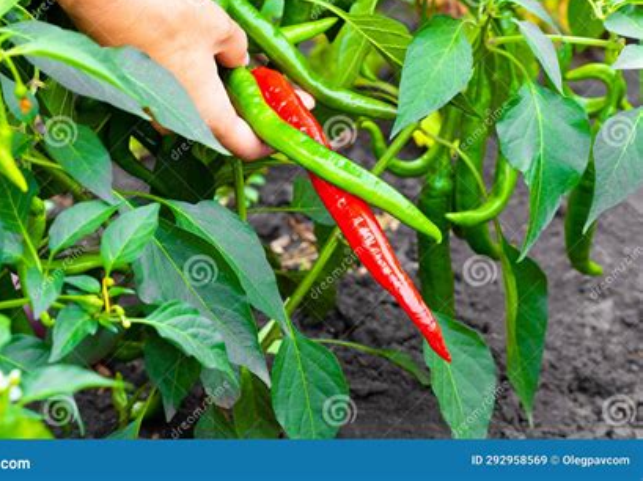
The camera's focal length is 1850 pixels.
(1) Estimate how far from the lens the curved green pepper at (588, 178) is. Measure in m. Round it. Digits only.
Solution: 1.22
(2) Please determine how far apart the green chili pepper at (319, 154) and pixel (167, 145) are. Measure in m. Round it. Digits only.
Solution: 0.11
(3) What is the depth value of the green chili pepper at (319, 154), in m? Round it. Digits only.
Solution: 1.06
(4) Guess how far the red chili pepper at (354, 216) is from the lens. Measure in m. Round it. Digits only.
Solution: 1.08
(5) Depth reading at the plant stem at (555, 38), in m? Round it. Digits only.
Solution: 1.08
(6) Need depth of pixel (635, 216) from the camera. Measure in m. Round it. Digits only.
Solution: 1.58
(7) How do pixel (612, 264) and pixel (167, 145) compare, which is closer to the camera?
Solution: pixel (167, 145)
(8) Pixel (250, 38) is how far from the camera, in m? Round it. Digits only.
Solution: 1.12
